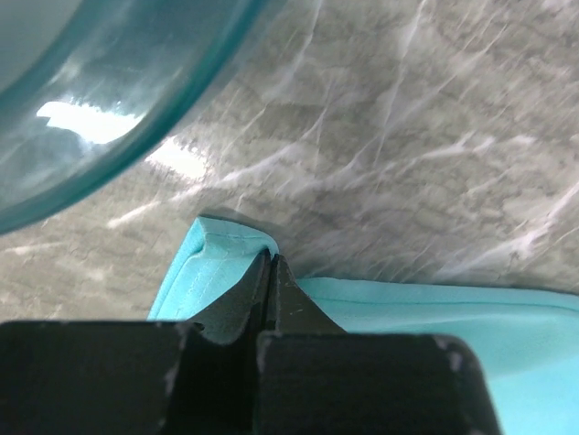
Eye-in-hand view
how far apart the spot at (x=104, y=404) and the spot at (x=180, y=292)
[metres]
0.13 m
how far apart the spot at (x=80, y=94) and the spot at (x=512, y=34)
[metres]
0.13 m
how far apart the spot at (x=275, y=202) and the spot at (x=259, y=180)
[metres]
0.01 m
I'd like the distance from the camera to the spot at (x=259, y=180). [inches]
5 in
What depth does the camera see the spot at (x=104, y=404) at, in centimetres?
3 cm
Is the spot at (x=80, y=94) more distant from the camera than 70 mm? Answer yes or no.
no
